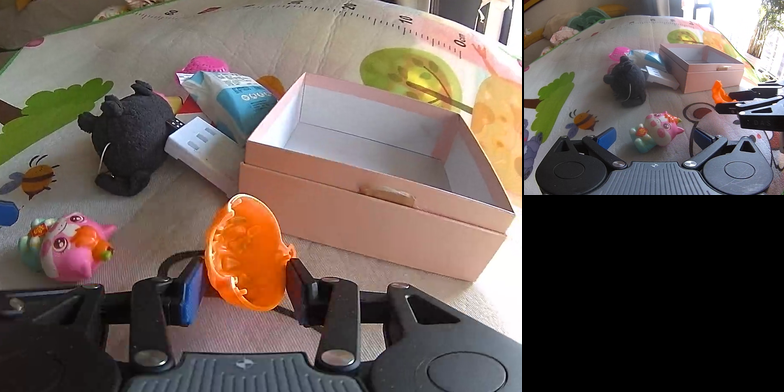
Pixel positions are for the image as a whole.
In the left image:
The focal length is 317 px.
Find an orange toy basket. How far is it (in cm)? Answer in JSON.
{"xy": [245, 253], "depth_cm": 13.3}
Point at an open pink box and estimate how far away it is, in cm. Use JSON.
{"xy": [372, 210], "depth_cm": 19.5}
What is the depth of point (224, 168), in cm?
25.6
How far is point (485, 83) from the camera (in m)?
0.372
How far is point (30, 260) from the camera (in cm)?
17.3
